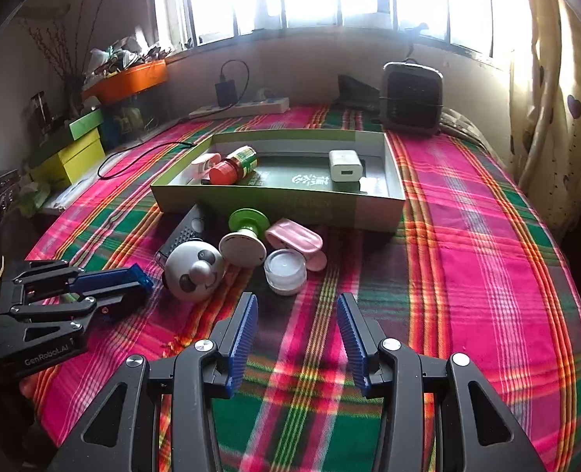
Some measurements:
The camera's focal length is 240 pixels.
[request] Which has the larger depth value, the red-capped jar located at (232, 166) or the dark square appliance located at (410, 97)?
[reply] The dark square appliance is more distant.
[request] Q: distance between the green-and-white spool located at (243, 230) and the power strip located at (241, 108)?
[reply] My estimate is 45.5 centimetres.
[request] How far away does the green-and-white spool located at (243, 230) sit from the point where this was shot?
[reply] Around 17.1 centimetres.
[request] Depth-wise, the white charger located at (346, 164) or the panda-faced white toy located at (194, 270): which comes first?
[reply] Should be the panda-faced white toy.
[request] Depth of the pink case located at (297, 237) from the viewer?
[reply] It's roughly 16.4 centimetres from the lens.
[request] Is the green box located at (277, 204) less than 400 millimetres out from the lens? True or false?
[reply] True
